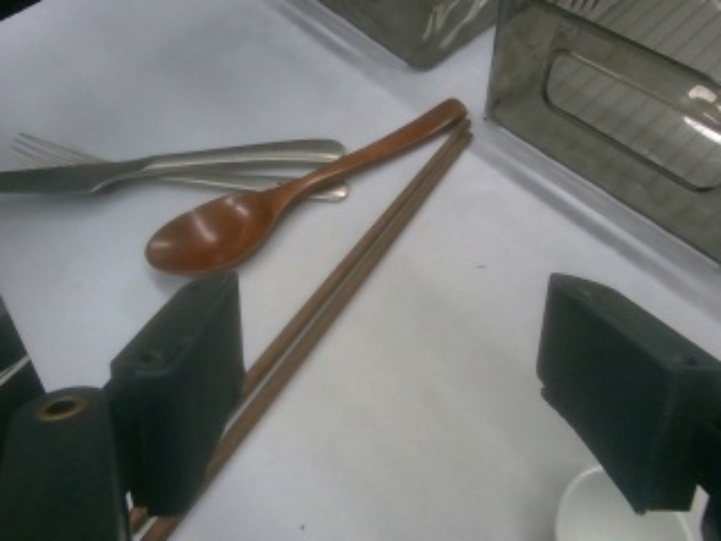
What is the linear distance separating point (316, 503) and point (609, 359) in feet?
0.482

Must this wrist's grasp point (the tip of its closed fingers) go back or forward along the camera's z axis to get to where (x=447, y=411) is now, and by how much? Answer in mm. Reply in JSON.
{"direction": "forward", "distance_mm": 87}

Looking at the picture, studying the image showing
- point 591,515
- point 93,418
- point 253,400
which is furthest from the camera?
point 253,400

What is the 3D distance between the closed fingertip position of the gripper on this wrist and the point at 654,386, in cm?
5.7

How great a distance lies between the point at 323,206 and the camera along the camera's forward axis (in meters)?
0.255

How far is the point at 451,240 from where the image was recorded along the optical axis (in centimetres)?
23.7

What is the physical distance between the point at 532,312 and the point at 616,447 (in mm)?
145

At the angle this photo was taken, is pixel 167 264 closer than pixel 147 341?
No

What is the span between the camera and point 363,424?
20.1 centimetres

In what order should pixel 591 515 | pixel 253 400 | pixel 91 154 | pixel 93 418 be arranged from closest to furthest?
pixel 93 418, pixel 591 515, pixel 253 400, pixel 91 154

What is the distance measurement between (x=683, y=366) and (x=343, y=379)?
15.8 centimetres

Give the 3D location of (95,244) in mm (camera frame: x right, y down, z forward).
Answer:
(-143, -14, 260)

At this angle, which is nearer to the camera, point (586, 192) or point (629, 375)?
point (629, 375)

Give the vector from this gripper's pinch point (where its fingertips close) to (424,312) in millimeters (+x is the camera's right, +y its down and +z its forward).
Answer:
(23, 12, 109)

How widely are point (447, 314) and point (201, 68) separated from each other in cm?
23.1

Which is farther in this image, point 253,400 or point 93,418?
point 253,400

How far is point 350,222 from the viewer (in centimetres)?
24.9

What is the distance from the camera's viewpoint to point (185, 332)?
0.243 ft

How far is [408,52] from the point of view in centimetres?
28.9

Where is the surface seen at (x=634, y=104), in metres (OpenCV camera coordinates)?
(0.108, -0.065, 0.196)

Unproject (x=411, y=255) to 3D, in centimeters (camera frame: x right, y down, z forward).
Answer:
(2.4, -0.7, 23.6)

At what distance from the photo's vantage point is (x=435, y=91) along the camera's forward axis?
0.936 ft

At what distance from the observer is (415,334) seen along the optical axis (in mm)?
217

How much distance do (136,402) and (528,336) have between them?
0.179 meters

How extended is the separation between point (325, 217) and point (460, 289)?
0.078m

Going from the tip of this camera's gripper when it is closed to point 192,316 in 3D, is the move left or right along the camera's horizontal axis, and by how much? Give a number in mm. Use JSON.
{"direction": "left", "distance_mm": 33}

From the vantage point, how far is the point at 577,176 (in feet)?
0.807
